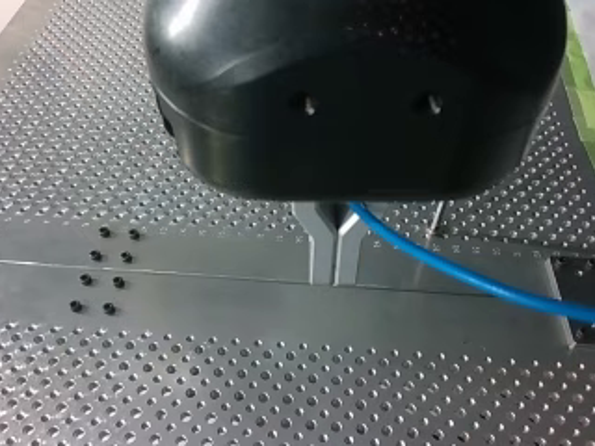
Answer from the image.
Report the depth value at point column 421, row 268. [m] 0.556 meters
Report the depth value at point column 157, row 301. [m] 0.519 meters
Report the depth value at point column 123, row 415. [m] 0.445 meters
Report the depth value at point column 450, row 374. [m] 0.479 meters
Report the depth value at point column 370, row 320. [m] 0.512 meters
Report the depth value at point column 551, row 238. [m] 0.587 meters
